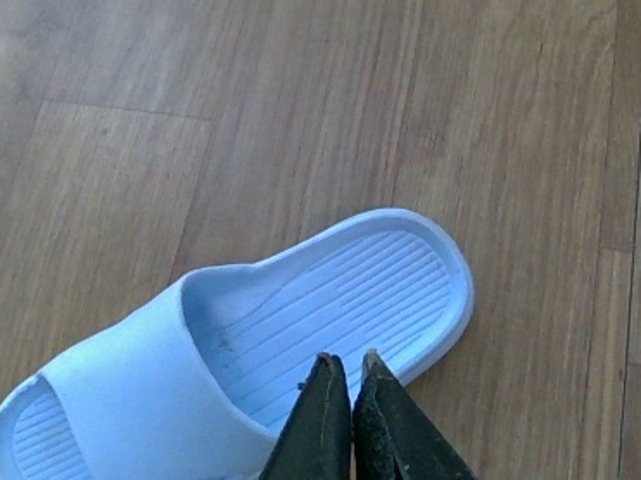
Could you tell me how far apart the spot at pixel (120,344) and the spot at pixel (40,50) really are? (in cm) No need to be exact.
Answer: 22
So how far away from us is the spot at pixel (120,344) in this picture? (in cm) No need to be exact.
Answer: 30
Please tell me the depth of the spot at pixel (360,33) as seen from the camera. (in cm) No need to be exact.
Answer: 41
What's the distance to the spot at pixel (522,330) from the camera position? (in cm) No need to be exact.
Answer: 35
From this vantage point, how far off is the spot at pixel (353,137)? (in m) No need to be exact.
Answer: 0.39
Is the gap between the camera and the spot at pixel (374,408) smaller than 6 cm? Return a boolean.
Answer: false
